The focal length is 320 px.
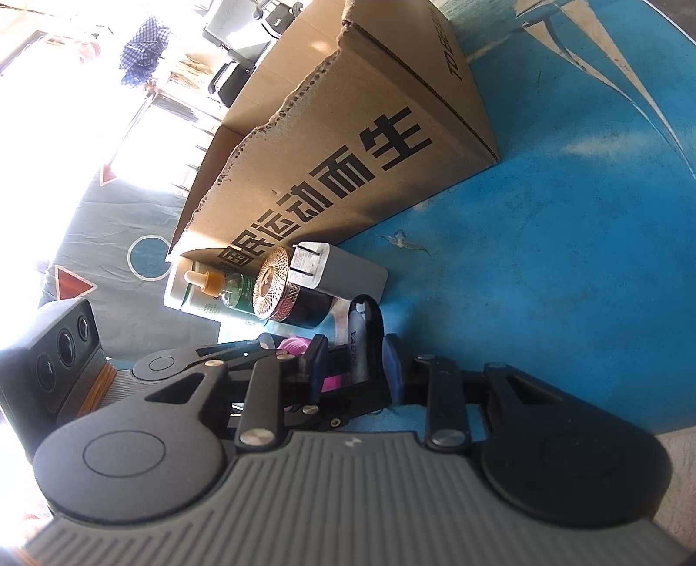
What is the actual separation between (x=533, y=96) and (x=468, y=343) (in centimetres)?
15.4

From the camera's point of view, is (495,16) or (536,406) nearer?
(536,406)

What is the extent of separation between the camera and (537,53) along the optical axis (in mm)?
161

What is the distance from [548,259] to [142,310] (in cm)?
145.8

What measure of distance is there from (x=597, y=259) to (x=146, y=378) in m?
0.244

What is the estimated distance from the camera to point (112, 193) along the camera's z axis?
1.218m

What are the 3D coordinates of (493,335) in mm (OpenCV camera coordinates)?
(68, 33, 143)

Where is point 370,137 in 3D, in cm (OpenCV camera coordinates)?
(0.9, -6.5, 15.6)

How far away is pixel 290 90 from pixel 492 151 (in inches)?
11.68

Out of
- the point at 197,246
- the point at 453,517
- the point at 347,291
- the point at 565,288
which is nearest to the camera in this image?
the point at 453,517

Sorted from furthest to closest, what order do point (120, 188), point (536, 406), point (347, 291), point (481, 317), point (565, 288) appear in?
point (120, 188)
point (347, 291)
point (481, 317)
point (565, 288)
point (536, 406)

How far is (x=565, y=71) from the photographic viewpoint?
0.141m

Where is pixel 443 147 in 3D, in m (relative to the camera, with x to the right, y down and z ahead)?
(0.048, -0.063, 0.160)

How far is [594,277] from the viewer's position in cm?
11.1

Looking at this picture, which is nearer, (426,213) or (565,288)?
(565,288)

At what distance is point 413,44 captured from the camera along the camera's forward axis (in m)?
0.139

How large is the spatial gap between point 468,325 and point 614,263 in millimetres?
79

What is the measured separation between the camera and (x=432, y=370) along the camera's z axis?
0.089 meters

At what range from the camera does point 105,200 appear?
1189 mm

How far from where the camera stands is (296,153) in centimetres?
16.8

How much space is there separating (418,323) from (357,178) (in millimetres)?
92

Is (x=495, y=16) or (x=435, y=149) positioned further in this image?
(x=495, y=16)

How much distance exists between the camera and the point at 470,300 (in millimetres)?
160
